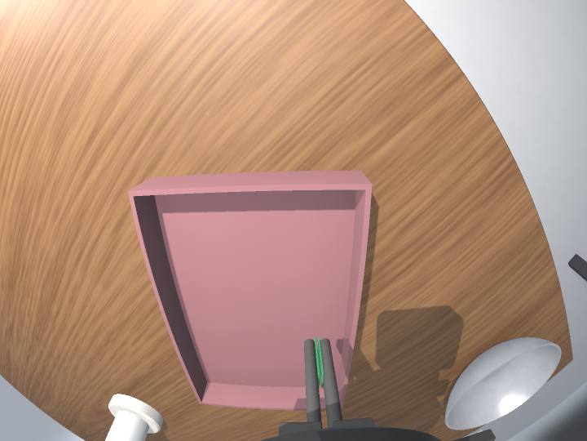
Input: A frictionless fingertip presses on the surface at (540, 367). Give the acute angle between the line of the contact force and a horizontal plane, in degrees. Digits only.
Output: 31
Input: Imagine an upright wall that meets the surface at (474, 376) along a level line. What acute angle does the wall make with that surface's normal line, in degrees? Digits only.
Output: 63
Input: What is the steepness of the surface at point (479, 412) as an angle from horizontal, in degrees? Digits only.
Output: 59
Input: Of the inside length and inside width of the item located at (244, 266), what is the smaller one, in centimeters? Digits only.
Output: 14.8
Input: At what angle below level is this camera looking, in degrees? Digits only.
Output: 67
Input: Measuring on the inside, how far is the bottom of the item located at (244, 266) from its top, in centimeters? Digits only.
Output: 2.9
